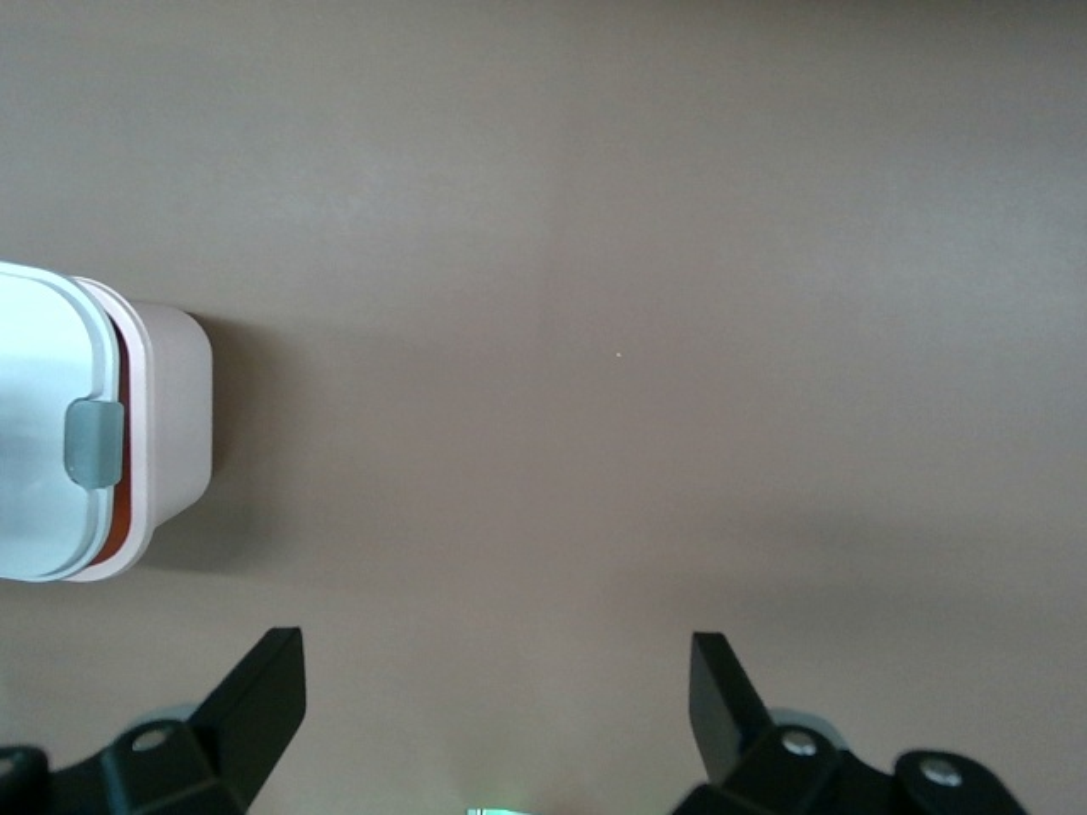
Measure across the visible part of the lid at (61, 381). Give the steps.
Actual span ≈ 22.2 cm
Edge pixels: (61, 275), (61, 576)
Span in the image = 576 − 275 = 301 px
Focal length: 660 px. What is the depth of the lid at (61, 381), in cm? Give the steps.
Depth = focal length × actual span / span in the image = 660 × 22.2 / 301 = 48.7 cm
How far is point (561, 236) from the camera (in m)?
0.595
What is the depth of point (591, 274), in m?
0.598
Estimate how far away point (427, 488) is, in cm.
63.4
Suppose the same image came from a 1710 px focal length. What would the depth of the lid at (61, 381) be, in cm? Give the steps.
Depth = focal length × actual span / span in the image = 1710 × 22.2 / 301 = 126.1 cm
